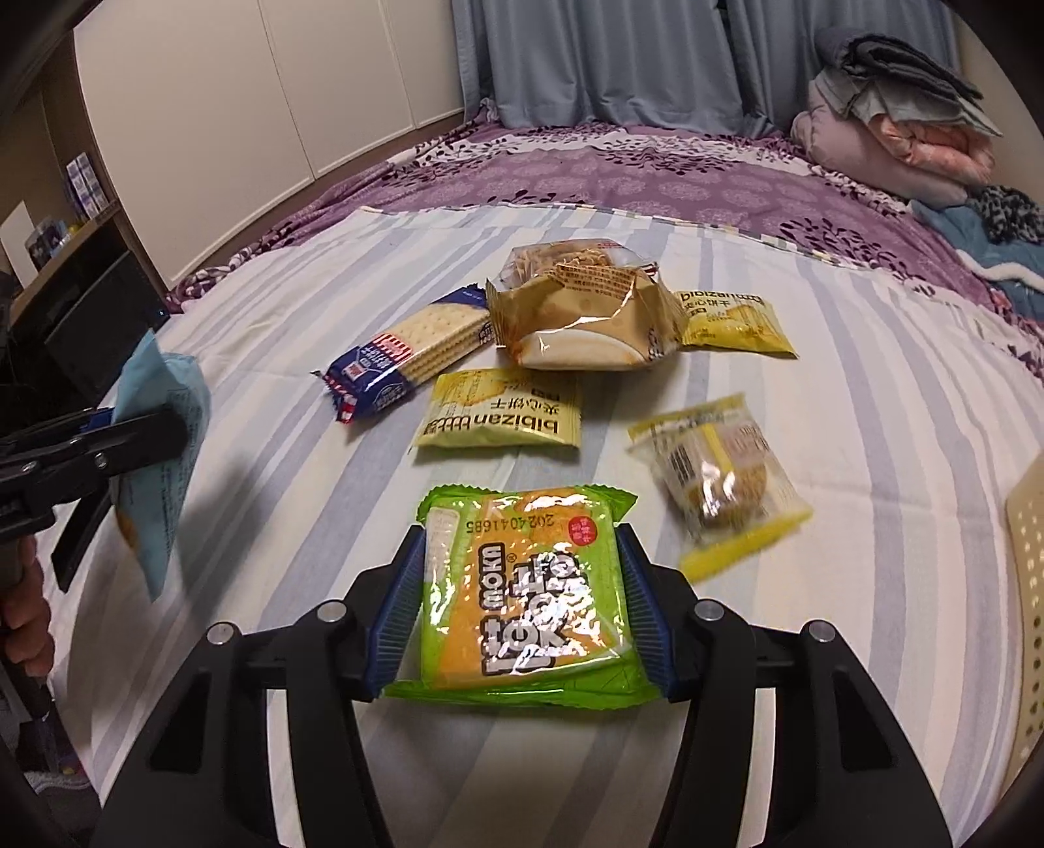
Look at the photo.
With fake shallow focus locked on the nearest part of the scene, which of the blue pack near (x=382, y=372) or the green snack packet near (x=523, y=616) would look crisper?
the green snack packet
If the photo were a map with north at the top, would the green snack packet near (x=523, y=616) be south of the small yellow packet near (x=491, y=408)?
yes
